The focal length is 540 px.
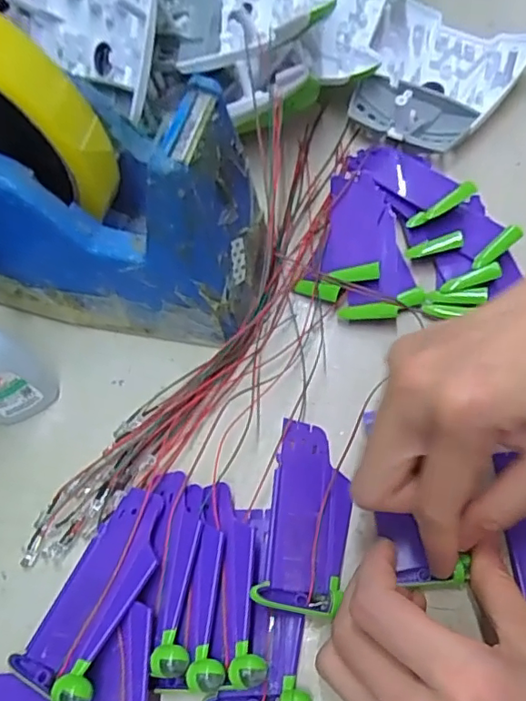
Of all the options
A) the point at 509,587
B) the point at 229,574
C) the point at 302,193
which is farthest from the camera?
the point at 302,193

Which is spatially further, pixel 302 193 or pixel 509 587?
pixel 302 193

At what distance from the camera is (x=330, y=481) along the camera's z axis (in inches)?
9.48

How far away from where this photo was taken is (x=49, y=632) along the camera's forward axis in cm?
21.4

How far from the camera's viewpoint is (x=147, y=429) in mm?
273

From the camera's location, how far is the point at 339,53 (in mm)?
396

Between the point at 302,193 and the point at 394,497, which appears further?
the point at 302,193

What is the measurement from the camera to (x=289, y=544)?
0.220m

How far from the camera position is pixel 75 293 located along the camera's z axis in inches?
12.00

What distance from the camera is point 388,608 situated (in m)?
0.159

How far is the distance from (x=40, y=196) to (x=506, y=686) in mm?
265

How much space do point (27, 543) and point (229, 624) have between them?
4.10 inches

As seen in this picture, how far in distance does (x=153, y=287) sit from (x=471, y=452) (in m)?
0.172

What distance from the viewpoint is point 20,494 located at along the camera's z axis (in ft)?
0.877

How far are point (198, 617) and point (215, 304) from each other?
145mm

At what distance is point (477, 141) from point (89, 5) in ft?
0.747

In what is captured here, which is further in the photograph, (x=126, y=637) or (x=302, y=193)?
(x=302, y=193)

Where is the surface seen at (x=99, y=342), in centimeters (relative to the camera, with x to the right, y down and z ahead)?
(-8.3, 0.7, 31.5)

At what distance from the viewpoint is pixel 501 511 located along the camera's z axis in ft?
0.600

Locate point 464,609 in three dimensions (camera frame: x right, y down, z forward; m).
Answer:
(0.088, 0.115, 0.204)

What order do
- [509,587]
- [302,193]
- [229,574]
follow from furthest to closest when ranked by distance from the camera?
[302,193] → [229,574] → [509,587]

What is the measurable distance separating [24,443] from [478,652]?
9.22 inches

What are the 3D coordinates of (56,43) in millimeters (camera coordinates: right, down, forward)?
(-107, -151, 385)
